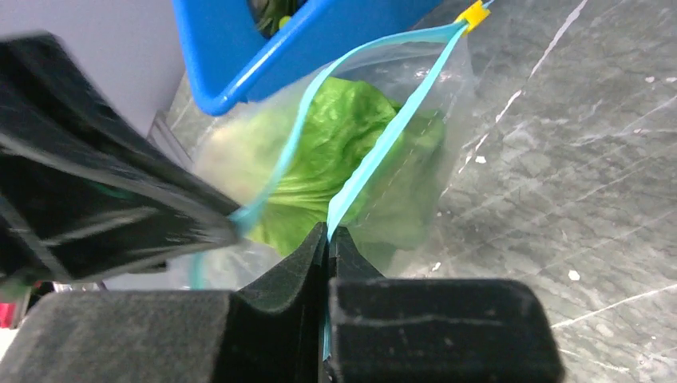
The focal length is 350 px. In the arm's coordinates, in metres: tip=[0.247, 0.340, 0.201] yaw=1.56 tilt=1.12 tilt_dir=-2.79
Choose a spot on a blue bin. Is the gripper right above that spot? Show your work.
Blue bin: at (247, 69)
Spot straight below the gripper: (468, 233)
Offset right in the picture ≈ -0.134 m
Offset up in the picture ≈ 0.136 m
Picture right, in the arm's axes = (cos(yaw), sin(yaw)) = (cos(1.56), sin(1.56)) = (0.011, 1.000)
Picture up, in the arm's axes = (-sin(yaw), cos(yaw)) = (-1.000, 0.011)
Move = offset right × picture right + offset up × picture up = -0.134 × (0.011, 1.000) + 0.136 × (-1.000, 0.011) = (-0.137, -0.133) m
Target = tip + move = (0.247, 0.340) + (-0.137, -0.133) = (0.110, 0.207) m
Distance to move = √((-0.137)² + (-0.133)²) = 0.191 m
Lined up (within 0.02 m)? 0.191 ≥ 0.02, so no
